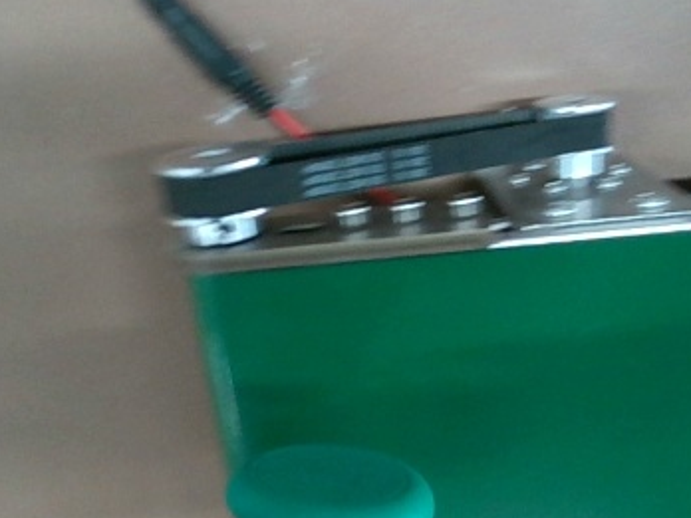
Q: What distance is pixel x=280, y=18 from the camera at? [centimetres] A rough figure will do. Just the number.
A: 24
Q: How far apart are pixel x=431, y=314 and pixel x=489, y=487 in real space, point to point? [centimetres] A rough figure will do. Just the number.
A: 6
Q: If you measured straight from pixel x=415, y=118 to pixel x=554, y=407 with a ruler, what would you get? [centimetres] A rough figure will do. Just the number.
A: 10
Q: So how far away from us is pixel x=414, y=120 in this picture? [centimetres] A rough figure will do. Just the number.
A: 24
Q: Give me the depth of pixel x=431, y=314. [centimetres] A rough figure will do. Just the number.
A: 20
Q: For this image, determine the depth of pixel x=415, y=118. [centimetres] A rough figure will do. Just the number.
A: 25
Q: Report the depth value at pixel x=243, y=157. [centimetres] A rough figure will do. Just the number.
A: 19
Q: distance camera pixel x=489, y=487
[centimetres] A rough figure will do. Just the number.
A: 22
